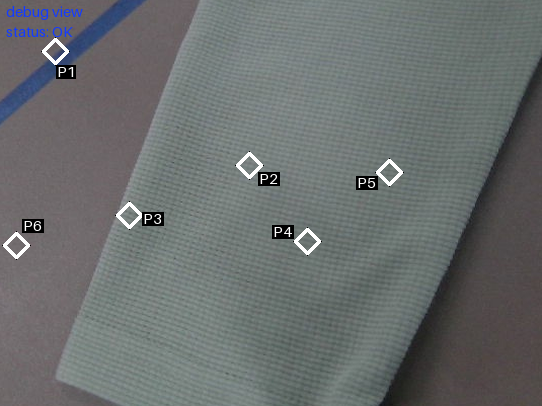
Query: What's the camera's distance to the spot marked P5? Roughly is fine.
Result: 0.17 metres
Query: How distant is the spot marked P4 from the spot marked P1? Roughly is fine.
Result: 0.14 metres
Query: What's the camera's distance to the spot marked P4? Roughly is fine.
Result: 0.17 metres
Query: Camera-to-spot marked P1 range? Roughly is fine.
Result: 0.21 metres
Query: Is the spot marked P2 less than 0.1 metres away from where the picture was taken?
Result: nope
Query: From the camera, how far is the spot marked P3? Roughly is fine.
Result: 0.19 metres
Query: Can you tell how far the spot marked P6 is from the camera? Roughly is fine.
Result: 0.20 metres
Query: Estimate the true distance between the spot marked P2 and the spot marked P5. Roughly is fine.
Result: 0.05 metres
